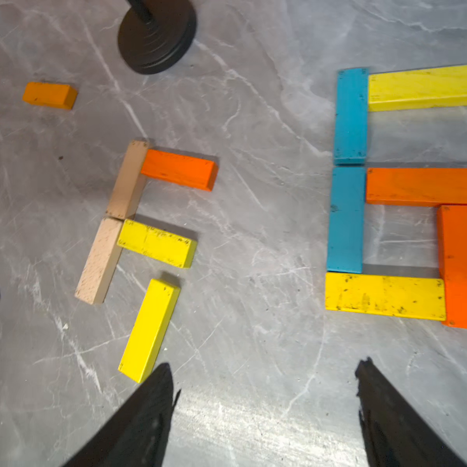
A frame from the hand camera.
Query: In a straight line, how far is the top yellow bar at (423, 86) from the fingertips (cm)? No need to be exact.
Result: 27
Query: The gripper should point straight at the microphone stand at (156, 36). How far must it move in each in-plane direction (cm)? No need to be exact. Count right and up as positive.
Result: -14, 14
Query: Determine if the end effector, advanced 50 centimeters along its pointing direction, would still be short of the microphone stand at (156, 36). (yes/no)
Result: No.
